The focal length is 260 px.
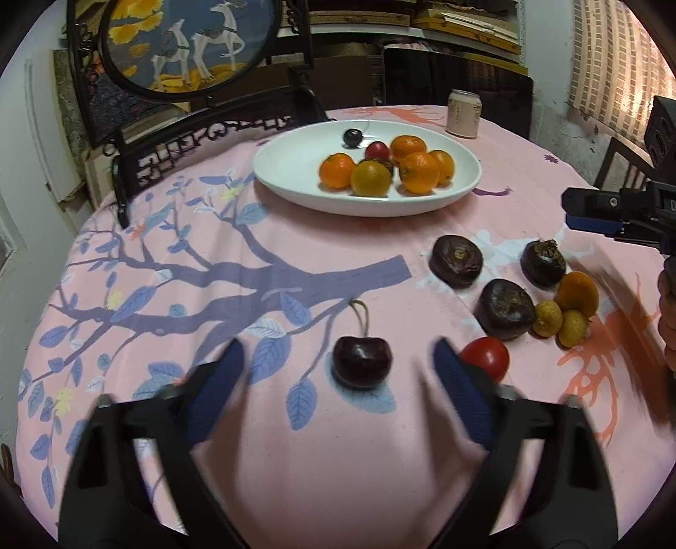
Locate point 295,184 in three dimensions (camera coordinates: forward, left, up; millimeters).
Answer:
(265, 45, 89)

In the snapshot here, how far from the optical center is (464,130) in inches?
15.38

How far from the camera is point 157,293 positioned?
0.584 ft

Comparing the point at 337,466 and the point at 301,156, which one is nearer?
the point at 337,466

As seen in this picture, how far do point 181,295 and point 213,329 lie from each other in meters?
0.051

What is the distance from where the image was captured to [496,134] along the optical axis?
426 millimetres

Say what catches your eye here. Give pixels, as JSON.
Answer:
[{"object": "shared plate", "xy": [296, 186]}]

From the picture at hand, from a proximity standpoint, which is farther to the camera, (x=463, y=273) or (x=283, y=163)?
(x=283, y=163)

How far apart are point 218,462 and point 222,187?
29.1 centimetres

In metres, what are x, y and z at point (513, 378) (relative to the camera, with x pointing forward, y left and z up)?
(0.117, -0.104, -0.065)

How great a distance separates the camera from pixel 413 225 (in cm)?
21.7

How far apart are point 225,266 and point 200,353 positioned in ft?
0.241

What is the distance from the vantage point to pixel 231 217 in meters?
0.234

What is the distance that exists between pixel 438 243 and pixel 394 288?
0.047m

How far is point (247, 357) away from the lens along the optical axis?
0.137 m

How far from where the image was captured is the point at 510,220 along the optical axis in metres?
0.221

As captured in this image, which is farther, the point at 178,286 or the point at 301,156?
the point at 301,156

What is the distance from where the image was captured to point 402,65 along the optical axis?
1887mm
